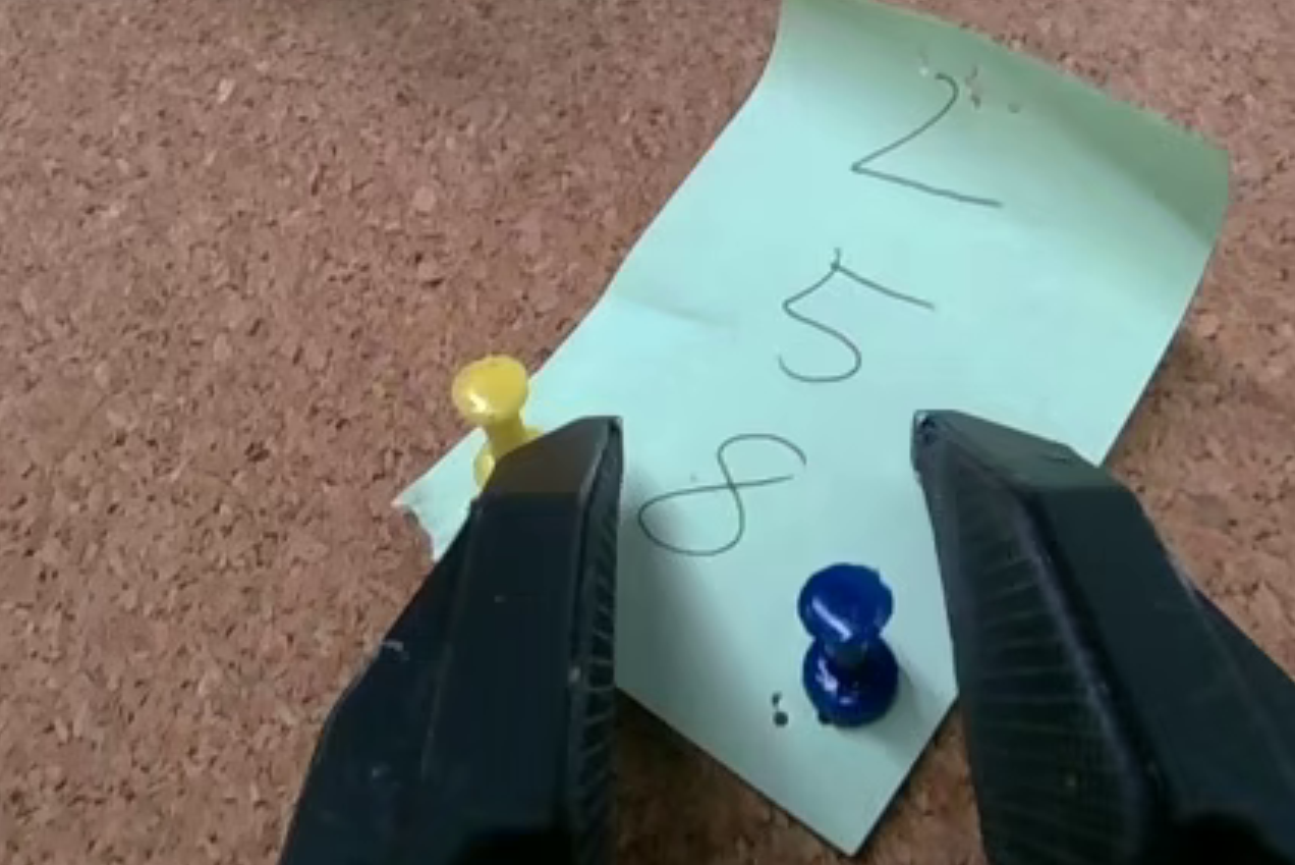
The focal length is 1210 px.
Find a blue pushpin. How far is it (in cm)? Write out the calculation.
Position in the image: (847, 637)
Opposite edges: (842, 563), (856, 728)
Size in pixels = sqrt((856 - 842)**2 + (728 - 563)**2) = 166 px
Actual size ~ 1.3 cm
Depth = focal length * actual size / size in pixels = 1210 * 1.3 / 166 = 9.5 cm
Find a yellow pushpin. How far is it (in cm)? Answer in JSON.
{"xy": [490, 401], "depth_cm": 10.0}
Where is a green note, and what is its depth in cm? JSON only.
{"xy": [911, 301], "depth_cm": 12.3}
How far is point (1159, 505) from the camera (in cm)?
10.7
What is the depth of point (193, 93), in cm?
15.2
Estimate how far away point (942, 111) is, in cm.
14.0
